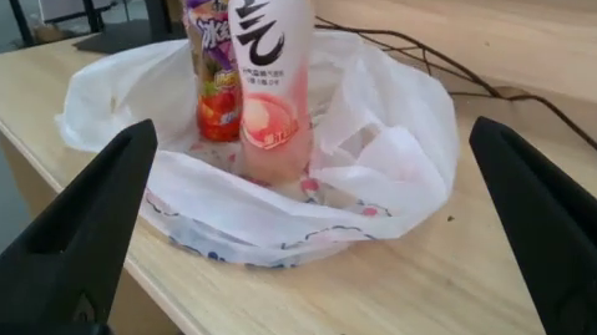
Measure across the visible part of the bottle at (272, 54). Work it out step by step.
Real size ≈ 5.7 cm
Opposite edges: (236, 54), (308, 54)
Apparent size = 308 - 236 = 72 px
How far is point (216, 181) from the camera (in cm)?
30.8
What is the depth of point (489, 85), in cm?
53.7
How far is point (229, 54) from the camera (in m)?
0.40
